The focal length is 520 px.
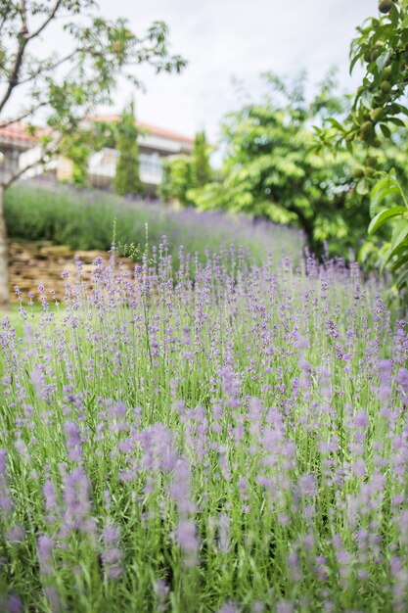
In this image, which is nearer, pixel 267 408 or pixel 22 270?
pixel 267 408

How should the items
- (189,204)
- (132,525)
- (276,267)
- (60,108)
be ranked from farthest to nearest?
(189,204), (60,108), (276,267), (132,525)

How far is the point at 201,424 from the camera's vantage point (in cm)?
194

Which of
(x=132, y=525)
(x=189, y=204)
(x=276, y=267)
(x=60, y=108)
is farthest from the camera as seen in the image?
(x=189, y=204)

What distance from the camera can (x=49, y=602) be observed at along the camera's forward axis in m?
1.37

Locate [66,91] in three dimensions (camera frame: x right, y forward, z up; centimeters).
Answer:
(-164, 623, 256)

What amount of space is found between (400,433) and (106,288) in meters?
1.59

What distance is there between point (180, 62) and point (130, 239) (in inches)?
81.7

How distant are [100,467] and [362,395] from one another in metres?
1.13

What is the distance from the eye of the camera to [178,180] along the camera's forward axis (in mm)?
20984

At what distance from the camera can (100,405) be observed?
1997 millimetres

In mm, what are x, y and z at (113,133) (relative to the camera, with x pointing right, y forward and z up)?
(-1266, 7363, 2429)

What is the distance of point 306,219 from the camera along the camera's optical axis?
11.3m

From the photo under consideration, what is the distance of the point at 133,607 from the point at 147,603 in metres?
0.19

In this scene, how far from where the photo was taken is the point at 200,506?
1698 millimetres

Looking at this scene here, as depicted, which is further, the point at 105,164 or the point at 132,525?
the point at 105,164

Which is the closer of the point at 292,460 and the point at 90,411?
the point at 292,460

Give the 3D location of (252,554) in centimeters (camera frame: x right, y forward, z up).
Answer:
(16, 168, -80)

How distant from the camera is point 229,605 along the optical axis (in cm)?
122

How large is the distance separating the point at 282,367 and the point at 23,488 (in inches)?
48.5

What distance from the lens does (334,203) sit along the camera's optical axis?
11172 millimetres

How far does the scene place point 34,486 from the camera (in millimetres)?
1808

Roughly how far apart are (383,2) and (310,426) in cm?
187
